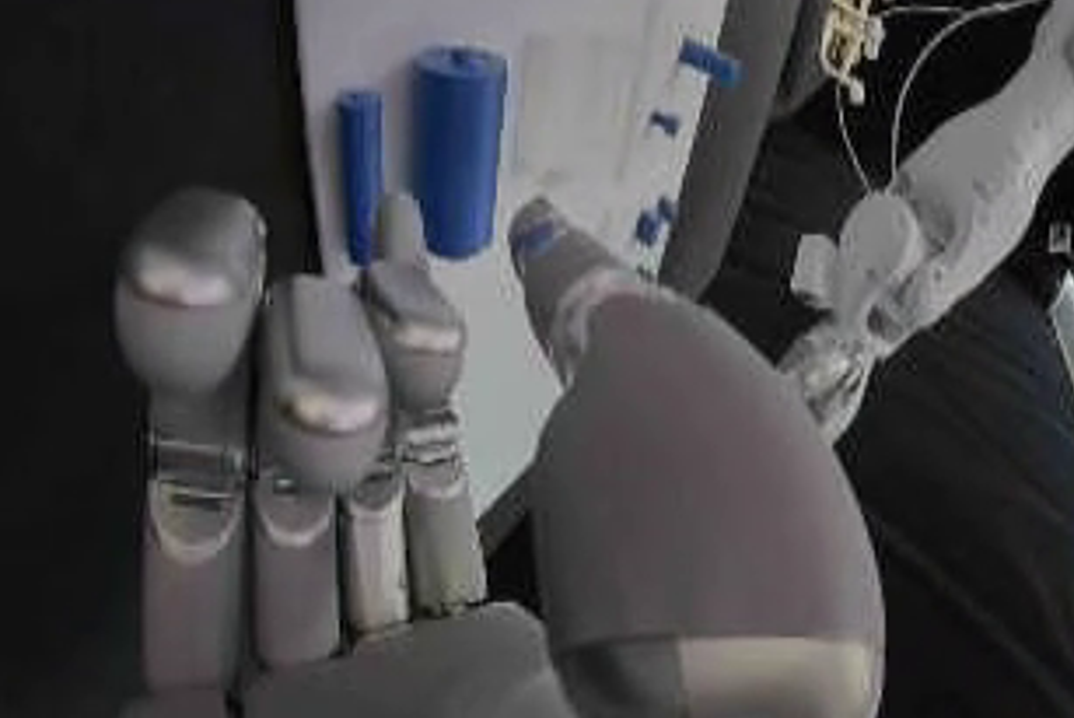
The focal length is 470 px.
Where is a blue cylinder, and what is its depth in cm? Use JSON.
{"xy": [460, 92], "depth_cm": 14.7}
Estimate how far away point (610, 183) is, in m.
0.305
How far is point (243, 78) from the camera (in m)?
0.122
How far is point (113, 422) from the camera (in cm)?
13.3
